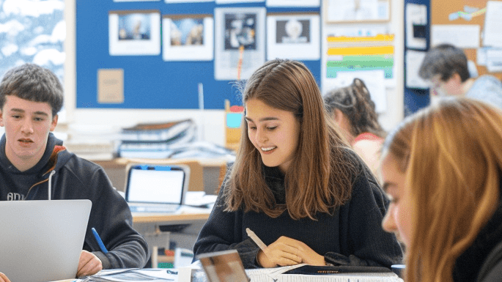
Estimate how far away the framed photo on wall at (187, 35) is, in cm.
558.6
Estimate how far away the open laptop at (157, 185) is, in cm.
400.8
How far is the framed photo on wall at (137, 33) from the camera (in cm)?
563.7
